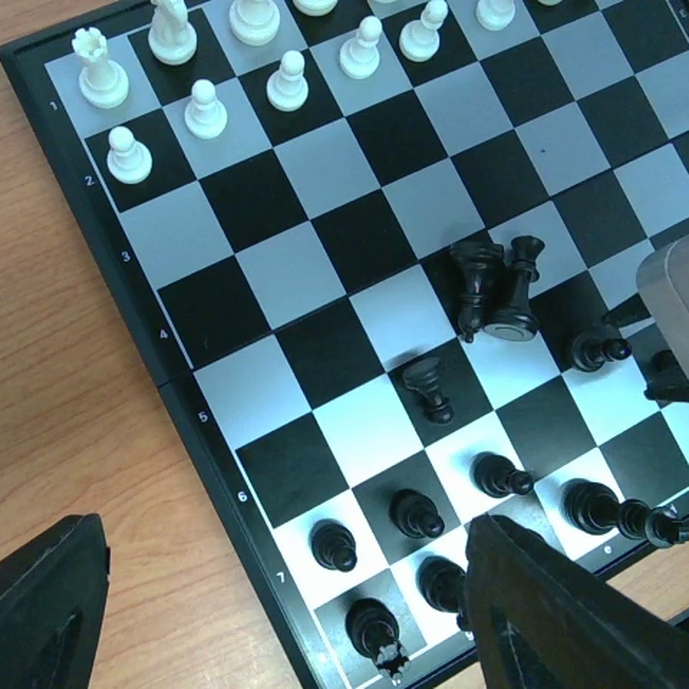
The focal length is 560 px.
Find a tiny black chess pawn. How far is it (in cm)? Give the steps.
Location: (593, 510)
Edges: (563, 502), (687, 527)
Apparent size = sqrt((687 - 563)**2 + (527 - 502)**2) = 126 px
Real size ~ 4.4 cm
Distance from the camera = focal length * real size / apparent size = 560 * 4.4 / 126 = 19.6 cm
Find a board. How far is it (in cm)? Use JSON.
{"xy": [277, 266], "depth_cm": 21.0}
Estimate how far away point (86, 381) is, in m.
0.214
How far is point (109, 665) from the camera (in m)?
0.204
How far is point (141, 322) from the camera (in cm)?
20.3
